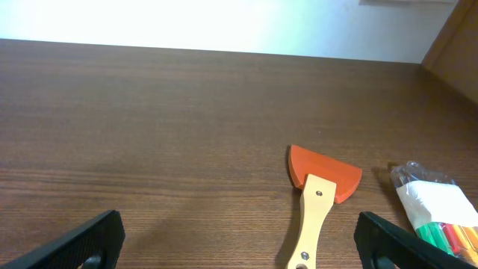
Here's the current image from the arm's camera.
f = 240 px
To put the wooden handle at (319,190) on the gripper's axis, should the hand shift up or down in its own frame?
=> down
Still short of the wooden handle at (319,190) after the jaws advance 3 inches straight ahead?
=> yes
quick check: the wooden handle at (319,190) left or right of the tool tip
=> right
